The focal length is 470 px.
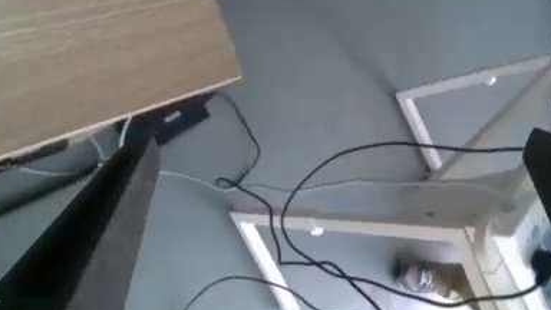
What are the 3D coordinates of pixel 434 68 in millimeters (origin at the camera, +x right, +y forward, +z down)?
(561, 1637, -307)

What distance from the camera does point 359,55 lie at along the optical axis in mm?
1449

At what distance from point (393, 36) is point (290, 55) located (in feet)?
1.425

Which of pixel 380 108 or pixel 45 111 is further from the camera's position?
pixel 380 108

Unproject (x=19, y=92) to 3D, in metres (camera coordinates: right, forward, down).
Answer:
(-0.180, 0.341, -0.044)

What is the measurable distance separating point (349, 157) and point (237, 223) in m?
0.419

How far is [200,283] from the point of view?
1138mm

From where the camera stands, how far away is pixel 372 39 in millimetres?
1486

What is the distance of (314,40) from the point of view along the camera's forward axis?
1.360 m

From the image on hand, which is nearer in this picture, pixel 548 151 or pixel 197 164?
pixel 548 151

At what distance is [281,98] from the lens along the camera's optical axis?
50.35 inches

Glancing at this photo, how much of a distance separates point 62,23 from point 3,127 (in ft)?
0.287

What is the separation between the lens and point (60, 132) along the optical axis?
0.352 meters

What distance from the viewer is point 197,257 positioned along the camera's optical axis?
1.143 m

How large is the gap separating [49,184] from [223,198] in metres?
0.412

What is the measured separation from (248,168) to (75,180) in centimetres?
43.0

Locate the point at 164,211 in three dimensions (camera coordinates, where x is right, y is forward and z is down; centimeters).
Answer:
(-26.0, 111.3, 13.4)

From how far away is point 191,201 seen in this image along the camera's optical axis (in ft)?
3.762

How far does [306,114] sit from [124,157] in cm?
122.2

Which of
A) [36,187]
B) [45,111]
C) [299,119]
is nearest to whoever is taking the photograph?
[45,111]

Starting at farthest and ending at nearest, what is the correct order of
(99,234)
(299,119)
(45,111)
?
(299,119) → (45,111) → (99,234)

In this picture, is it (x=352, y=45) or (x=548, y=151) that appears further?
(x=352, y=45)

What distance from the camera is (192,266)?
113.4 centimetres
